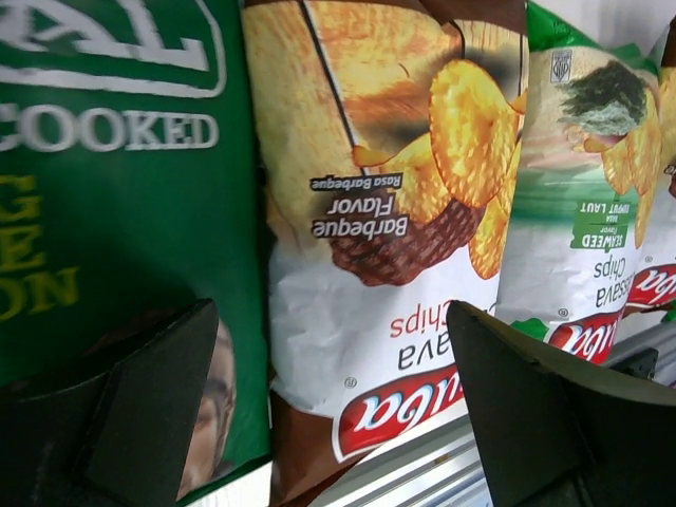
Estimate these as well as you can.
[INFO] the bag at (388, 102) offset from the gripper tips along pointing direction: 0.061 m
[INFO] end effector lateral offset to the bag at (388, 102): 0.020 m to the right
